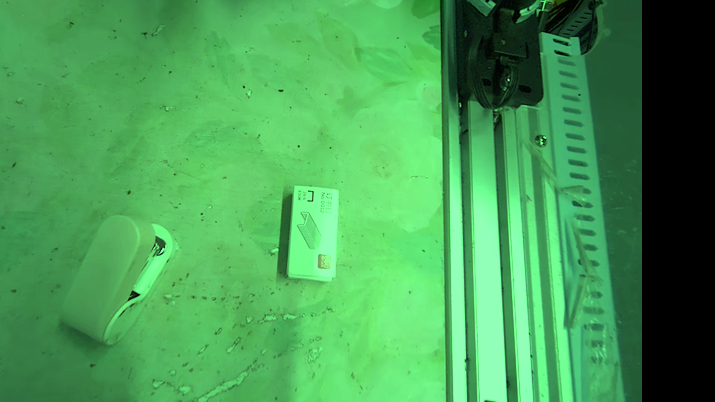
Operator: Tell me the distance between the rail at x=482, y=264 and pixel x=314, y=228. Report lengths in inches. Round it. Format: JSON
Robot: {"answer_in": 5}
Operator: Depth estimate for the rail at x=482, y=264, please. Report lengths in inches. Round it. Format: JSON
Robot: {"answer_in": 9}
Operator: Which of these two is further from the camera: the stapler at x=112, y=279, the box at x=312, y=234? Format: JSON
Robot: {"answer": "box"}
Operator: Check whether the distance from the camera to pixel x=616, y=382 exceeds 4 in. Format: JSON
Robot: {"answer": true}
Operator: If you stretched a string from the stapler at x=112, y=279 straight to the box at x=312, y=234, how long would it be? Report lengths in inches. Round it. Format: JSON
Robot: {"answer_in": 4}
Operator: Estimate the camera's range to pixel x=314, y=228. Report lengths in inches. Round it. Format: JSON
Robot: {"answer_in": 8}
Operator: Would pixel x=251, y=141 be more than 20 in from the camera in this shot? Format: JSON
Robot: {"answer": false}
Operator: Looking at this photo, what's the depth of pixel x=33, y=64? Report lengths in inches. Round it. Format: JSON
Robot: {"answer_in": 9}
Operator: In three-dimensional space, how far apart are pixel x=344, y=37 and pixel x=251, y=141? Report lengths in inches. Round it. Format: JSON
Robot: {"answer_in": 4}
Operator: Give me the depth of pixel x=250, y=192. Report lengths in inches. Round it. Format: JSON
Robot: {"answer_in": 9}
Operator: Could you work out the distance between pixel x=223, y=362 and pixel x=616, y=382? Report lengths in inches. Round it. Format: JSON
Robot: {"answer_in": 11}
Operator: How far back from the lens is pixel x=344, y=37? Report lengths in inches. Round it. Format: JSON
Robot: {"answer_in": 11}
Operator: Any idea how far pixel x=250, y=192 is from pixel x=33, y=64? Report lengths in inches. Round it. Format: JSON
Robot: {"answer_in": 7}
